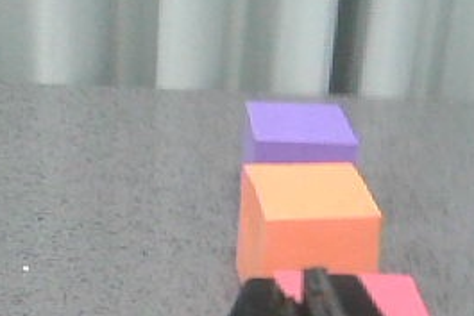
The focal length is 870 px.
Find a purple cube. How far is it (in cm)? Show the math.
Location: (285, 131)
Edges: (245, 132), (353, 132)
Size in the image = 353 - 245 = 108 px
Actual size ≈ 6.3 cm
Distance = focal length · actual size / size in the image = 870 · 6.3 / 108 = 50.8 cm
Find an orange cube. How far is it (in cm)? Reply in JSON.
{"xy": [308, 215], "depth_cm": 41.0}
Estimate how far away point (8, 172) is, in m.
0.554
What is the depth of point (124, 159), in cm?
58.6
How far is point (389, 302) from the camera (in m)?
0.350
